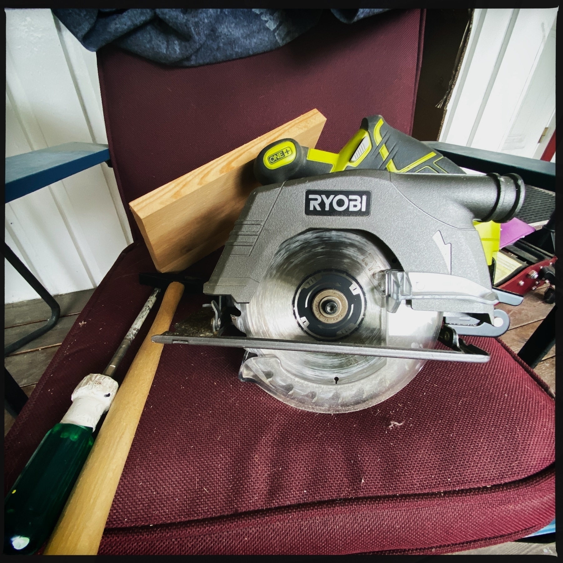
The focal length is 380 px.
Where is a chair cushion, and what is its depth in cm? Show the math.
Pixel: (301, 455)
Edges: (25, 411), (553, 482)
Span in pixels = √((553 - 25)² + (482 - 411)²) = 533 px
Actual span ≈ 45.3 cm
Distance from the camera = focal length · actual span / span in pixels = 380 · 45.3 / 533 = 32.3 cm
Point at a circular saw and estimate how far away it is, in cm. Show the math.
Pixel: (355, 273)
Edges: (155, 341), (524, 192)
Span in pixels = √((524 - 155)² + (341 - 192)²) = 398 px
Actual span ≈ 34.8 cm
Distance from the camera = focal length · actual span / span in pixels = 380 · 34.8 / 398 = 33.2 cm
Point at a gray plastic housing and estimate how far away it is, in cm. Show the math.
Pixel: (385, 222)
Edges: (228, 240), (520, 206)
Span in pixels = √((520 - 228)² + (240 - 206)²) = 294 px
Actual span ≈ 24.2 cm
Distance from the camera = focal length · actual span / span in pixels = 380 · 24.2 / 294 = 31.3 cm
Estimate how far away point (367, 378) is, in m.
0.36
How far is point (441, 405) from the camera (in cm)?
36.0
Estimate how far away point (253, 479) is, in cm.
31.5
